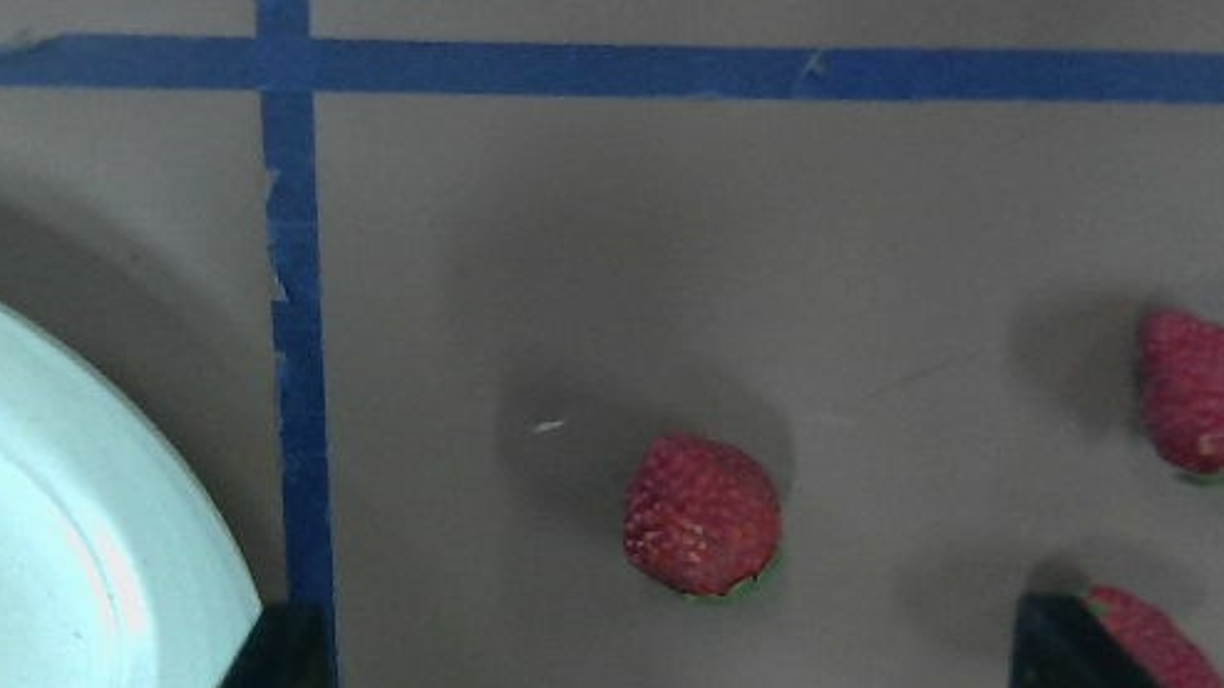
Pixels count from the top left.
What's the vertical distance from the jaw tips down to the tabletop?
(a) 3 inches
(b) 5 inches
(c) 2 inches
(a)
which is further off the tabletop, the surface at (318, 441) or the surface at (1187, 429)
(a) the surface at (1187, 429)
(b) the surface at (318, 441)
(a)
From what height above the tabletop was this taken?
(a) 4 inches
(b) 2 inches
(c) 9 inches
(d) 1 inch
(c)
